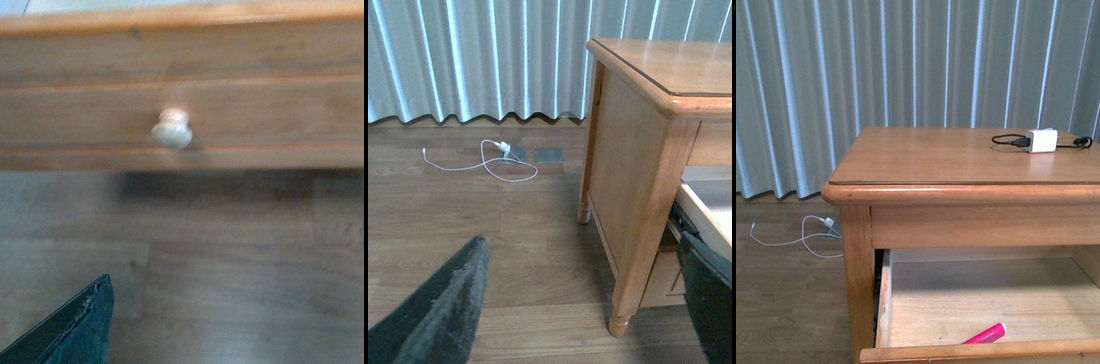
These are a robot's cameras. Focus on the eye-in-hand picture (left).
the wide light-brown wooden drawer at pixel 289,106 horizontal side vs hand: right
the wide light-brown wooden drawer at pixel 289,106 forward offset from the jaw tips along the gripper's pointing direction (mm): 156
